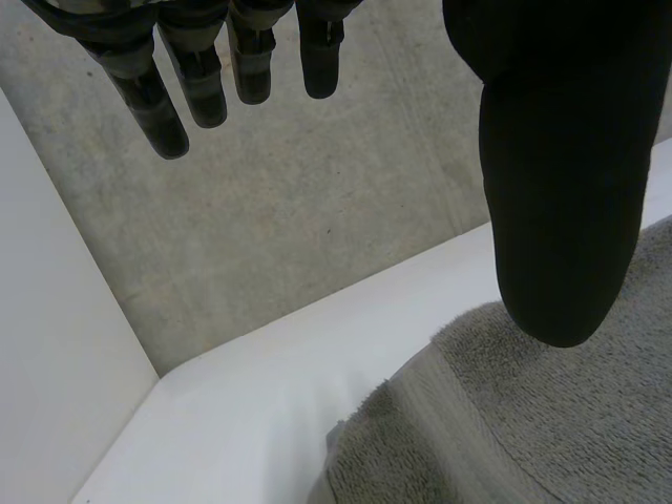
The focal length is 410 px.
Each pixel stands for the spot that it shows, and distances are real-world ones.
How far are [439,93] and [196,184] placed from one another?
42.2 centimetres

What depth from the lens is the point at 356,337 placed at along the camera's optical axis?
479 mm

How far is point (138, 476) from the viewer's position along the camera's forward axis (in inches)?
15.18

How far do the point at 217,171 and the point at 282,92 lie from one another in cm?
16.2

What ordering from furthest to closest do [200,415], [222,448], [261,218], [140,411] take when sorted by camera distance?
1. [261,218]
2. [140,411]
3. [200,415]
4. [222,448]

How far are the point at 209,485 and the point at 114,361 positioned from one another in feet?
1.081

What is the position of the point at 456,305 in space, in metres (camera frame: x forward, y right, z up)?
(0.442, 0.128, -0.053)

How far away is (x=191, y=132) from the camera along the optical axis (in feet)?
2.105

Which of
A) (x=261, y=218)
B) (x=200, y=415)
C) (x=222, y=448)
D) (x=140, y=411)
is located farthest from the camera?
(x=261, y=218)

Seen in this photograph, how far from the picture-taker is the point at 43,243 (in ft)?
1.778

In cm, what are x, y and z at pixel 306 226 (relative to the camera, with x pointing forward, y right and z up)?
(68.1, -5.1, 4.8)

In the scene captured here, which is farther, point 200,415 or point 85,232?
point 85,232

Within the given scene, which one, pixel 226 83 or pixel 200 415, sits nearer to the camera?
pixel 200 415

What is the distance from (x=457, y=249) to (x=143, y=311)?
1.682 ft

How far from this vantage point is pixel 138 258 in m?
0.658

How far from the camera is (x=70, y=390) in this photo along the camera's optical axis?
0.469 metres

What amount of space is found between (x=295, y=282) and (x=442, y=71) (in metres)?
0.425

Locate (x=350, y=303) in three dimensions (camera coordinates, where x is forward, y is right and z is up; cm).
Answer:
(60.9, 1.9, -7.1)

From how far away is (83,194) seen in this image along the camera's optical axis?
0.638 m

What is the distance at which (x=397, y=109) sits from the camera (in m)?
0.674

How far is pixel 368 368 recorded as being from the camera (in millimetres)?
394

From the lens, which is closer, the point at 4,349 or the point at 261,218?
the point at 4,349

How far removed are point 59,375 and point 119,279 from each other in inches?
8.68
